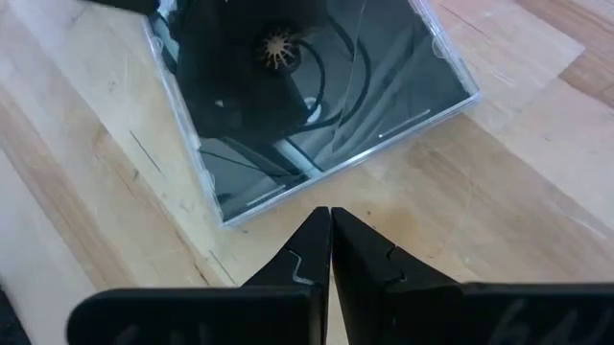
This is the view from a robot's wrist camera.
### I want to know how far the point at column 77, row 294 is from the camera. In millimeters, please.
Roughly 193 millimeters.

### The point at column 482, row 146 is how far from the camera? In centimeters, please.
Looks like 12.4 centimeters.

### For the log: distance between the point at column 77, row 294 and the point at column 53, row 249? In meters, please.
Around 0.035 meters, point to point.

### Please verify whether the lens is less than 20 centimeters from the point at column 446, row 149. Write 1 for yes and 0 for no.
1

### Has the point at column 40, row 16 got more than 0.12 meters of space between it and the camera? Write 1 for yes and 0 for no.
1

